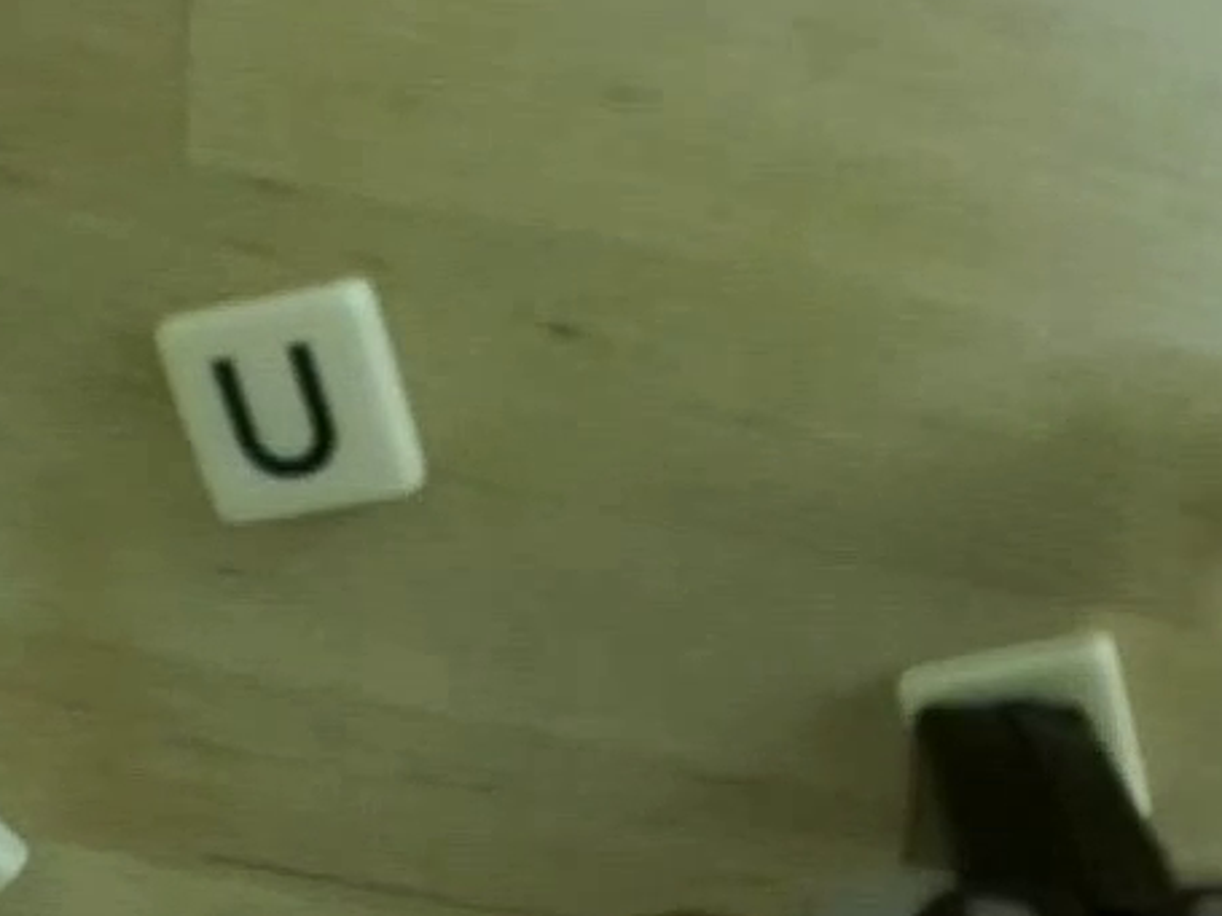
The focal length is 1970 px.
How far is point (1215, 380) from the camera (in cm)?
15.8
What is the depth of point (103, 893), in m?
0.198
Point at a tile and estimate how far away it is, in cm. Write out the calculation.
Pixel: (280, 361)
Edge pixels: (185, 429), (397, 381)
Apparent span = sqrt((397 - 185)^2 + (429 - 381)^2) = 217 px
Actual span ≈ 1.9 cm
Depth = focal length * actual span / apparent span = 1970 * 1.9 / 217 = 17.2 cm
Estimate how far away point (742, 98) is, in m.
0.154
